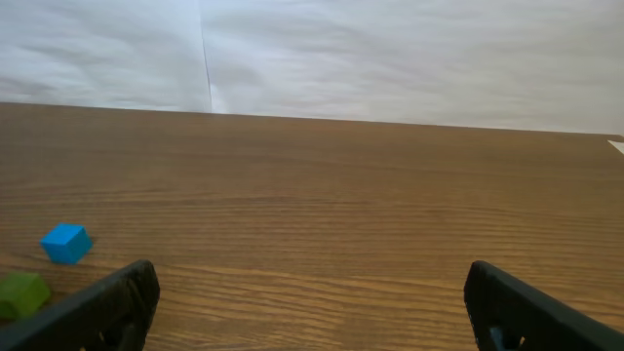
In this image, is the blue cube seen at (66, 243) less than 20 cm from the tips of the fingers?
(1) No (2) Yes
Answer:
1
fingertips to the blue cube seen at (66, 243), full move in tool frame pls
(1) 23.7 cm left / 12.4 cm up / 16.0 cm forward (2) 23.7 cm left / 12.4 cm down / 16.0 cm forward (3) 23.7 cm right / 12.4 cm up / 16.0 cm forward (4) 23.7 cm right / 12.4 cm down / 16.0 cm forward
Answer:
2
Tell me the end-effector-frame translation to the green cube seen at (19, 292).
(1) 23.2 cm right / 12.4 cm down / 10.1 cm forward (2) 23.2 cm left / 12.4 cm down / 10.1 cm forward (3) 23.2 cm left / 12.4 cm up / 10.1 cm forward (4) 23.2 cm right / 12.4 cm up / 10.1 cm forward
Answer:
2
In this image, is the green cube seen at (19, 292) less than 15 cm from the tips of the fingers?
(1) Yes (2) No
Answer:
2
